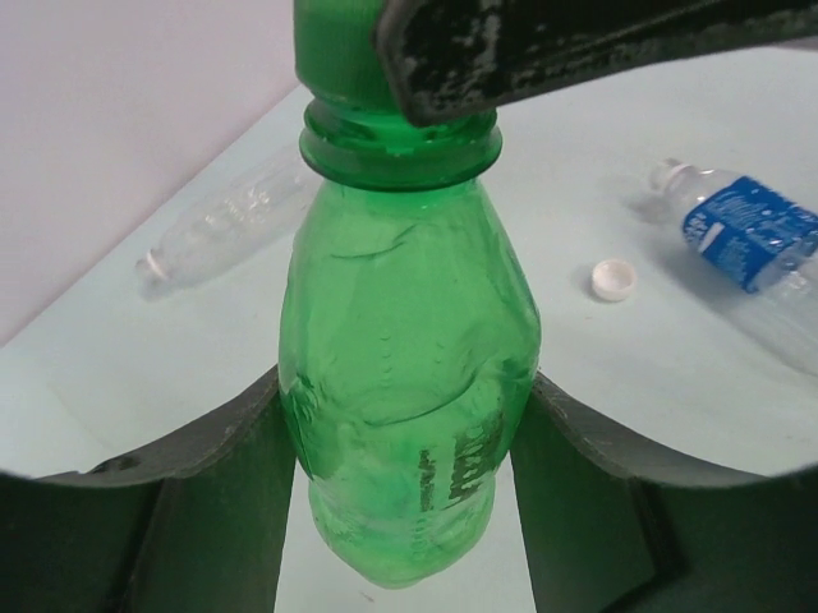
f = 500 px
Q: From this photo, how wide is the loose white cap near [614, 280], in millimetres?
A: Just about 33 mm.
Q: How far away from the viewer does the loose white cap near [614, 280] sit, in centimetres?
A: Approximately 38.6 cm.
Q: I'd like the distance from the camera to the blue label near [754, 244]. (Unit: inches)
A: Depth: 12.7 in.
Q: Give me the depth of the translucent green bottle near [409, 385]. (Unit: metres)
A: Maybe 0.092 m.
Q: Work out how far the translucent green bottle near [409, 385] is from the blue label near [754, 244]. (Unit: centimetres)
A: Roughly 32.5 cm in a straight line.
